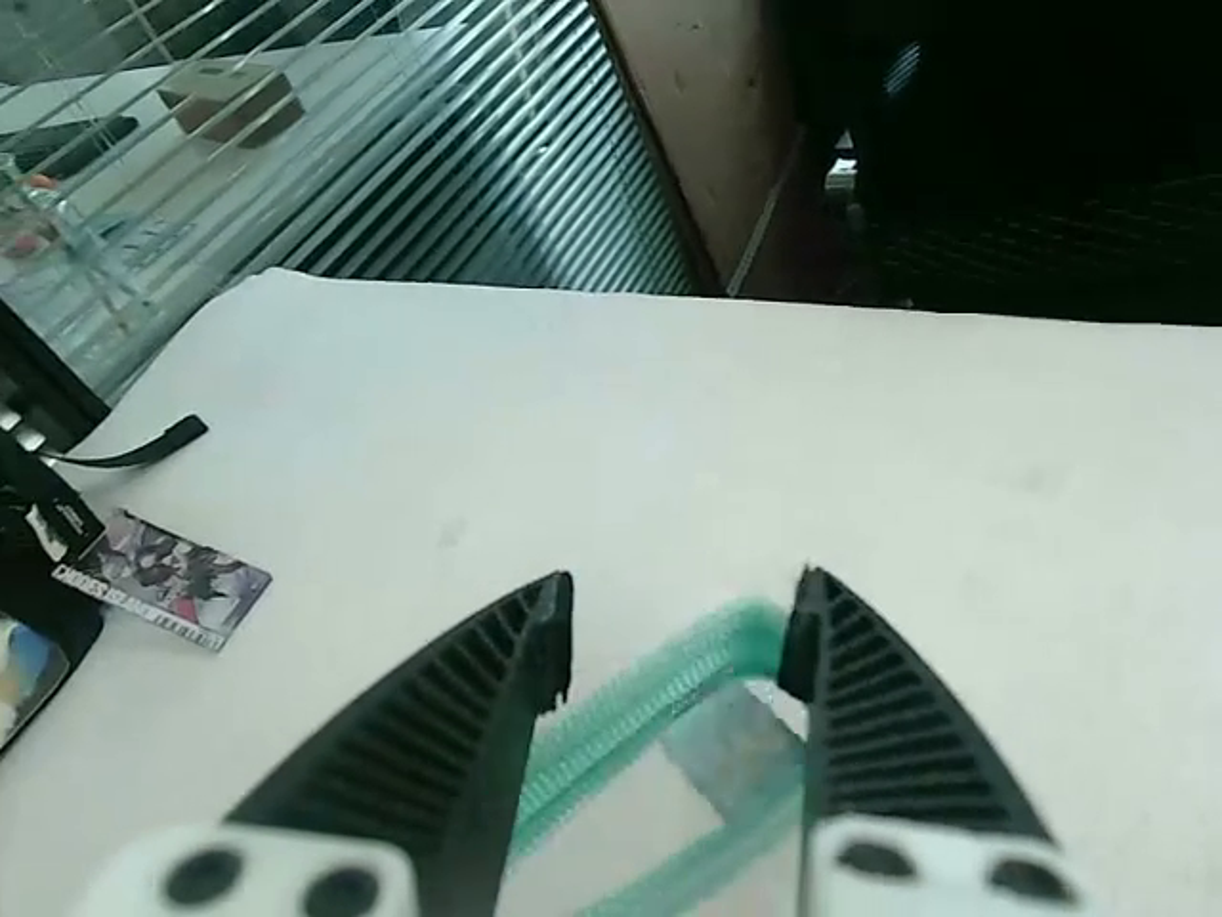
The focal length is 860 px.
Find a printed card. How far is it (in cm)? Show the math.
Position in the image: (163, 575)
Edges: (92, 545), (247, 615)
Span in pixels = √((247 − 92)² + (615 − 545)²) = 170 px
True span ≈ 9.8 cm
Distance from the camera = focal length × true span / span in pixels = 860 × 9.8 / 170 = 49.6 cm
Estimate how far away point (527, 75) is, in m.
1.09
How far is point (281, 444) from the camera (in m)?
0.57
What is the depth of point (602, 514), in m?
0.45
